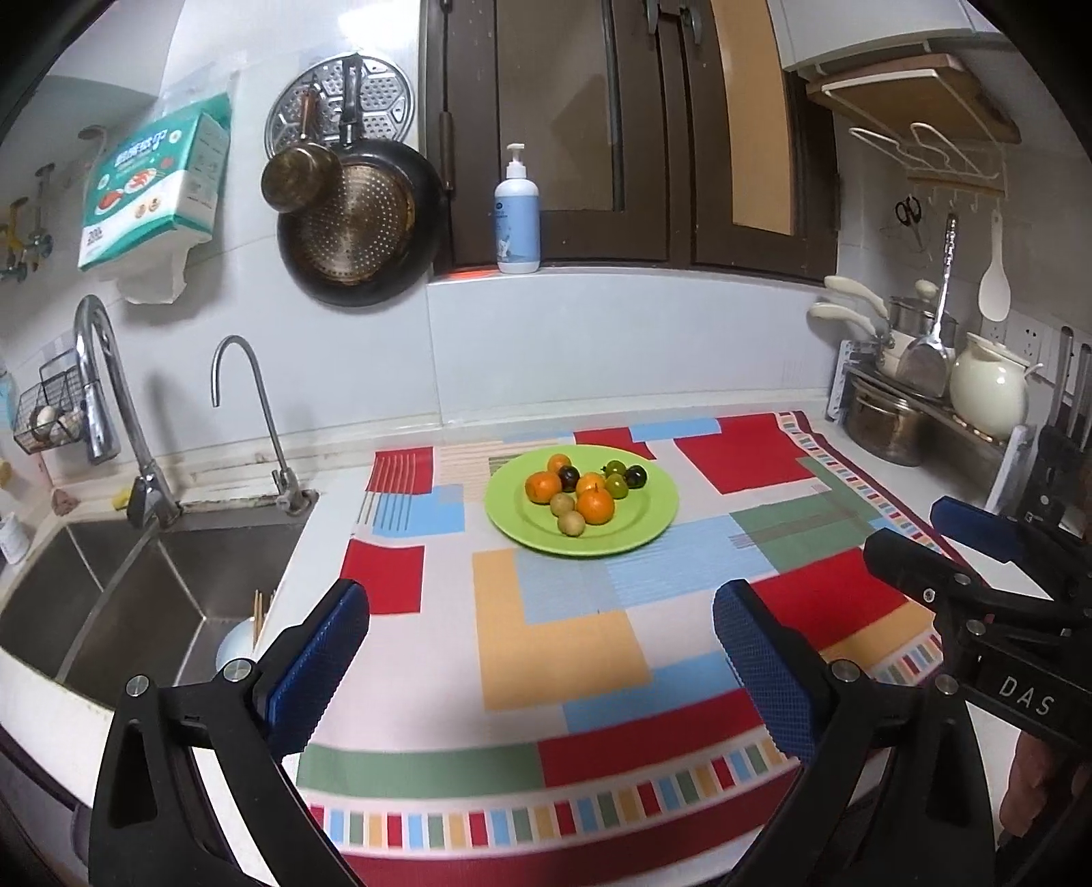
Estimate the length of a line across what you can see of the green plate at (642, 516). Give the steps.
Physical size ≈ 21.7 cm
Edges: (484, 500), (678, 500)
Size in the image = 678 - 484 = 194 px
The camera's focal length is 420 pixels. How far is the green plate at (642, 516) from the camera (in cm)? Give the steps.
Depth = focal length * physical size / size in the image = 420 * 21.7 / 194 = 47.0 cm
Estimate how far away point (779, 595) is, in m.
0.338
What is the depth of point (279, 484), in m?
0.471
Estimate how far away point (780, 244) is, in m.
0.595
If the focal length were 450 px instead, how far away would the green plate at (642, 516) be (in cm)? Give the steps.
Depth = focal length * physical size / size in the image = 450 * 21.7 / 194 = 50.3 cm
